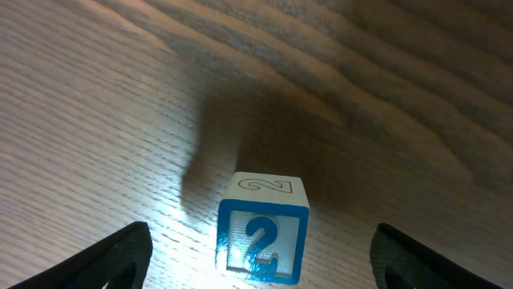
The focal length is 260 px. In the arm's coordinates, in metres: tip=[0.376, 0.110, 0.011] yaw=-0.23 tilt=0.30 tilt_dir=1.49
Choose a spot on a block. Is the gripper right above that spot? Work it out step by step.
Block: pixel (264, 207)
Where the gripper would land: (256, 237)
Error right in the picture ≈ 0.003 m
Error up in the picture ≈ 0.015 m
Picture right, in the arm's axes = (cos(yaw), sin(yaw)) = (cos(-0.23), sin(-0.23)) = (0.974, -0.228)
Picture up, in the arm's axes = (-sin(yaw), cos(yaw)) = (0.228, 0.974)
Move = error right × picture right + error up × picture up = 0.003 × (0.974, -0.228) + 0.015 × (0.228, 0.974) = (0.006, 0.014) m
New position = tip + move = (0.376, 0.110) + (0.006, 0.014) = (0.382, 0.124) m
Length of the move = √(0.006² + 0.014²) = 0.015 m
Lined up (within 0.02 m)? 0.015 < 0.02, so yes
